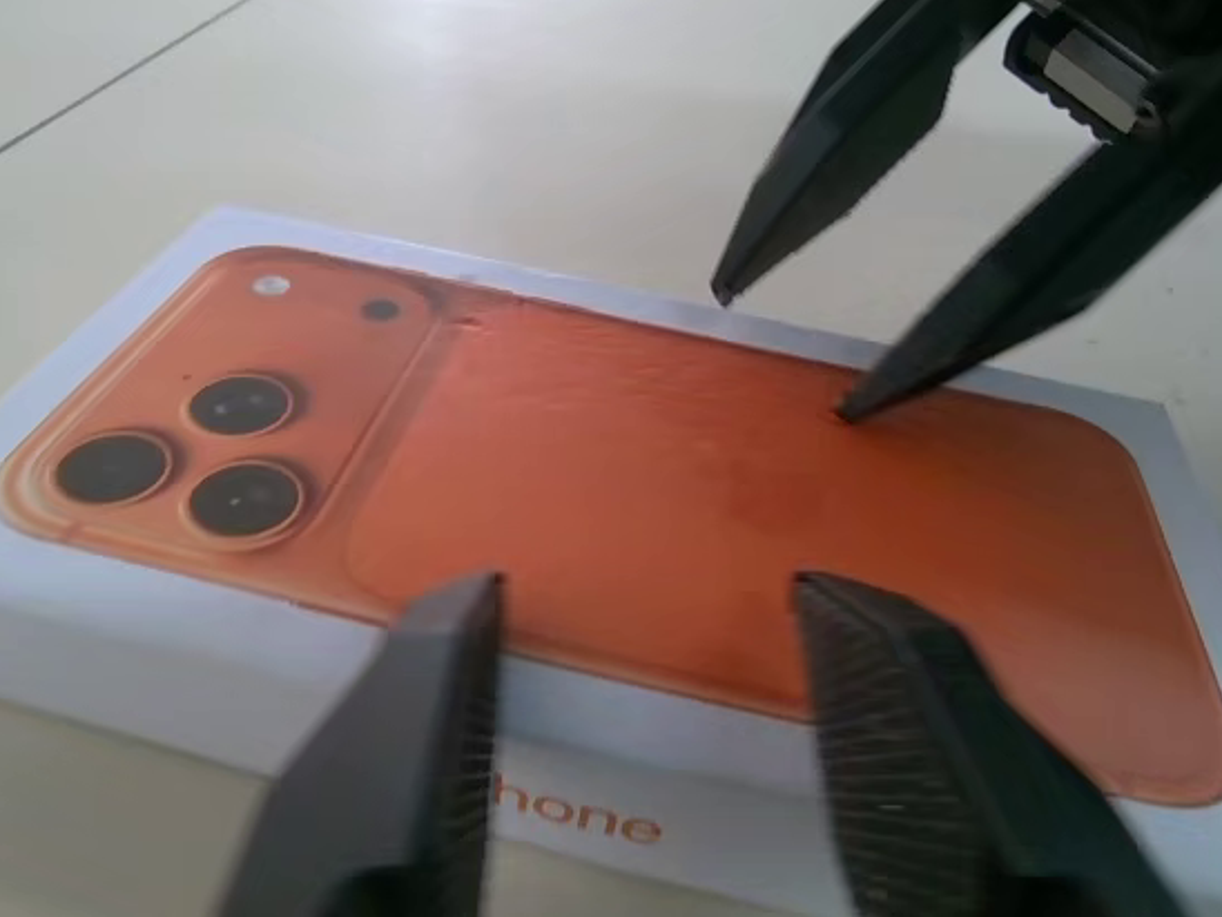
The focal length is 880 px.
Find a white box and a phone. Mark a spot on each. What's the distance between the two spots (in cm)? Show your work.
White box: pixel (212, 670), depth ~ 10.1 cm
Phone: pixel (335, 436), depth ~ 13.0 cm
Difference in the image plane ~ 3.1 cm
Depth difference = 13.0 - 10.1 = 2.9 cm
Straight-line distance = sqrt(difference in the image plane**2 + depth difference**2) = sqrt(3.1**2 + 2.9**2) = 4.2 cm
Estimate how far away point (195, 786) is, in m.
0.12
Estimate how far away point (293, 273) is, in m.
0.15
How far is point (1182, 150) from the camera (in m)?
0.12
